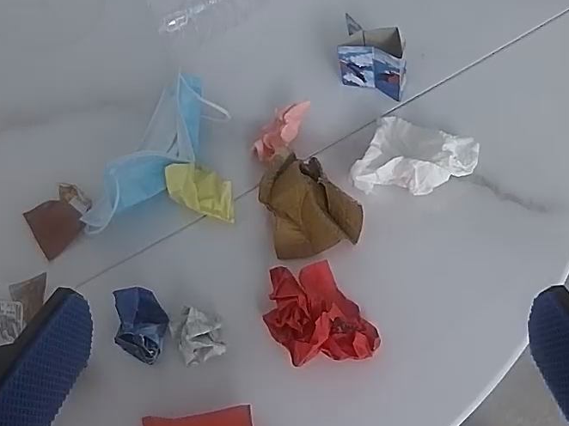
To check whether a tray fits between them, you run a ruler from the brown paper wad at pixel <308, 215> toward the dark brown packet at pixel <55, 225>. Which way in the picture does it point, left or right?
Options: left | right
Answer:
left
To nest the brown paper wad at pixel <308, 215> onto the blue face mask at pixel <151, 163>, which horizontal direction must the brown paper wad at pixel <308, 215> move as the camera sees it: left or right?
Options: left | right
Answer:
left
Seen from the reverse side of a transparent slide of this photo, which side of the blue face mask at pixel <151, 163> is the pink paper scrap at pixel <280, 129> on: right or left?
Options: left | right
Answer:
left
To spot the small printed carton at pixel <372, 69> near the beginning of an edge-to-edge sweep of the photo, should the sweep begin at the left or right edge?
Options: right | left
Answer:
right
